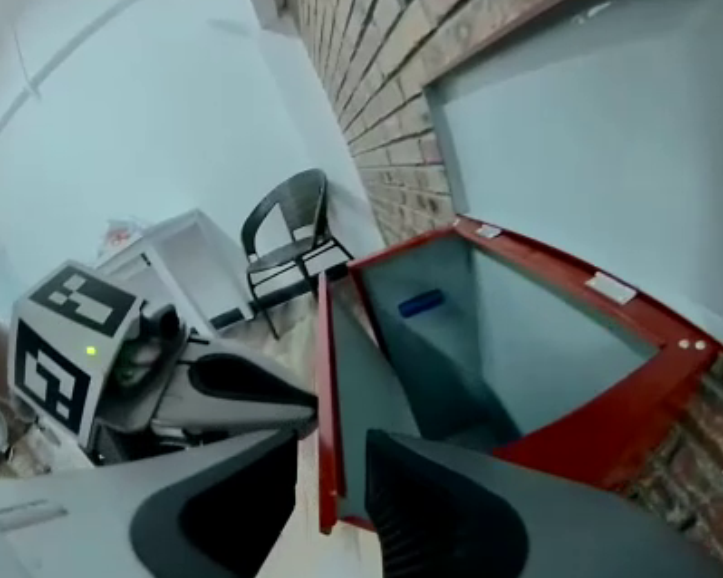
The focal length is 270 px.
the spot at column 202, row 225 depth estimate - 140cm
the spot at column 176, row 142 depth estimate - 119cm
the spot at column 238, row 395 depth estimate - 15cm
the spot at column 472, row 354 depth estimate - 50cm
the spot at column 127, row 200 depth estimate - 126cm
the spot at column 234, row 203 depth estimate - 138cm
